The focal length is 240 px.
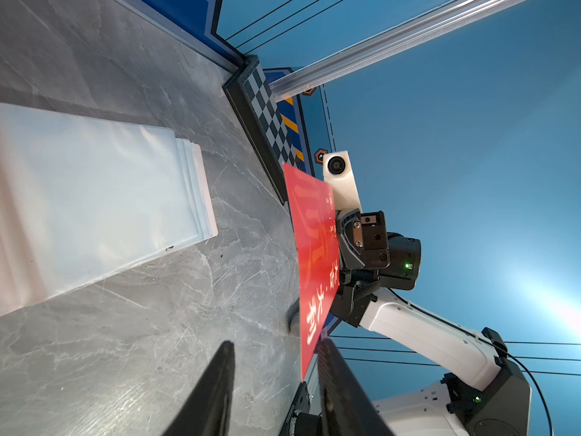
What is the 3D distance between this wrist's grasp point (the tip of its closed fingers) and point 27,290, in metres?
0.210

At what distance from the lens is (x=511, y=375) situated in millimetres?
322

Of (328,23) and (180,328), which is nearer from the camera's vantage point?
(180,328)

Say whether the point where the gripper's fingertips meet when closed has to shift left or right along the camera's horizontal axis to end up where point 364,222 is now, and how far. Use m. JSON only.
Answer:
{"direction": "right", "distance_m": 0.096}

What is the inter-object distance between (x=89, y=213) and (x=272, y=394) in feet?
1.511

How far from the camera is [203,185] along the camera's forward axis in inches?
15.31

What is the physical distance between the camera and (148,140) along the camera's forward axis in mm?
289

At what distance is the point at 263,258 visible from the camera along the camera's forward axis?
1.761 ft

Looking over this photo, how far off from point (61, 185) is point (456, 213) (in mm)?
757

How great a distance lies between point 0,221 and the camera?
165 millimetres

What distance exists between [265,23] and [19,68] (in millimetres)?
418

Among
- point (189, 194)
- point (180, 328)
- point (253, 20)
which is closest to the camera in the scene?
point (180, 328)

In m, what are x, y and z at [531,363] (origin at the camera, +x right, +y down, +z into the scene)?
(0.588, 0.331, 0.630)

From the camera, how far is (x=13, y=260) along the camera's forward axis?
0.169 metres

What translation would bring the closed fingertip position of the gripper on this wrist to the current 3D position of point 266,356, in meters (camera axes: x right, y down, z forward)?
(-0.045, 0.212, 0.396)

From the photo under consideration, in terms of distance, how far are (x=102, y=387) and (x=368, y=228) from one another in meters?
0.316

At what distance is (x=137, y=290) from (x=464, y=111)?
2.450 ft

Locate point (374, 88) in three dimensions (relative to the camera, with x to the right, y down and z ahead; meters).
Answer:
(0.225, -0.328, 0.666)

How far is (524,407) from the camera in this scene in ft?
1.058

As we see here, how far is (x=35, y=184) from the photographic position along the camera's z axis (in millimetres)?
182

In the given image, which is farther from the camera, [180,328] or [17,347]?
[180,328]

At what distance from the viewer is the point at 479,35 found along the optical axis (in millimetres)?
574

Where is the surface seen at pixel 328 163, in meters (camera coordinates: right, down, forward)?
(0.048, -0.067, 0.321)

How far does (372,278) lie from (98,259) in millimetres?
343

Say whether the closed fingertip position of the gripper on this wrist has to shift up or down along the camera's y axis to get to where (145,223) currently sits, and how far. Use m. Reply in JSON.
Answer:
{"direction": "up", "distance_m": 0.044}

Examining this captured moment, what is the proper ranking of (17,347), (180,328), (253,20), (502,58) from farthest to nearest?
(502,58), (253,20), (180,328), (17,347)

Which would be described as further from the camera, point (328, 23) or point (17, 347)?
point (328, 23)
